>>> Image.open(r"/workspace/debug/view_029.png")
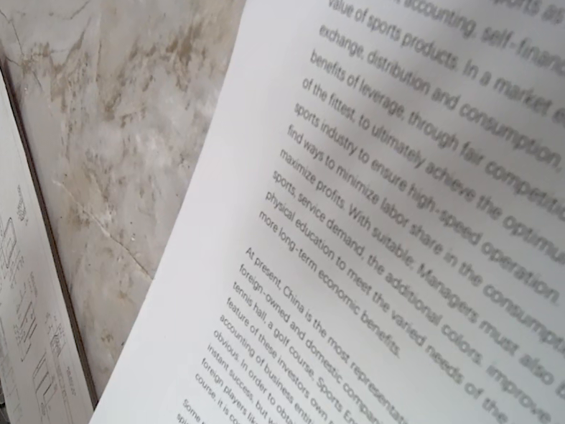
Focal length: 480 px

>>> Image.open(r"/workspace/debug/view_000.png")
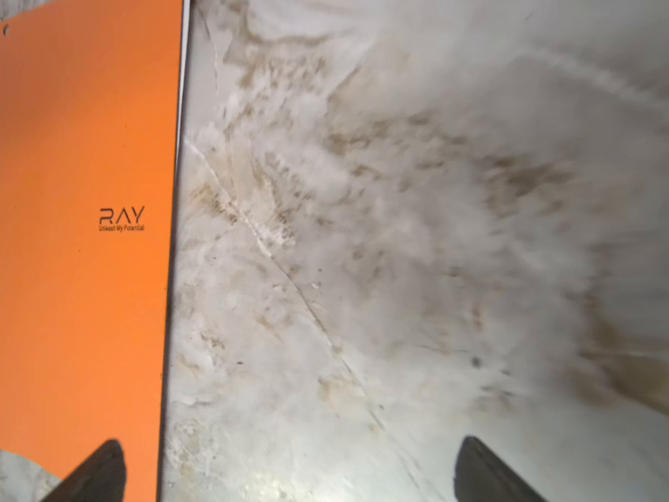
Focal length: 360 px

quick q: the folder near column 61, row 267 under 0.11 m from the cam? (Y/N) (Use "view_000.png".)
N
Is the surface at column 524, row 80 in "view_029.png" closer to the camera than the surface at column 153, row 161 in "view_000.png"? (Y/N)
Y
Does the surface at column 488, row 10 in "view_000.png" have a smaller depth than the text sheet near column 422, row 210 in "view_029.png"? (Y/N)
N
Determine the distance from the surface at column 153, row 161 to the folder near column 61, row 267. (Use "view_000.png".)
approximately 0.105 m
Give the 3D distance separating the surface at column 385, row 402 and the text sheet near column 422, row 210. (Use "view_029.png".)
approximately 0.045 m
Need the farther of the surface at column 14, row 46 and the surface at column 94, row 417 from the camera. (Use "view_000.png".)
the surface at column 14, row 46
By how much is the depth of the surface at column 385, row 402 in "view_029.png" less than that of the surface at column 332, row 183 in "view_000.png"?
0.038 m
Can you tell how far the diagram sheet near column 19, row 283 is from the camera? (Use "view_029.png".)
approximately 0.358 m
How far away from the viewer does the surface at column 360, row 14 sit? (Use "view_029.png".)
approximately 0.118 m
